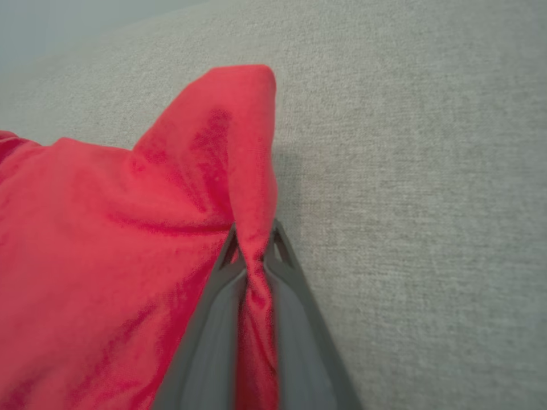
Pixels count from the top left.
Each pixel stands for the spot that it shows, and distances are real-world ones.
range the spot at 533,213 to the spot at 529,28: 11 cm.
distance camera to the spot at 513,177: 11 cm.
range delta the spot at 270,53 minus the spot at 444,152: 7 cm.
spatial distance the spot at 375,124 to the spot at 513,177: 6 cm.
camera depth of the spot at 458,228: 10 cm.
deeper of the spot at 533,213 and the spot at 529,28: The spot at 529,28.
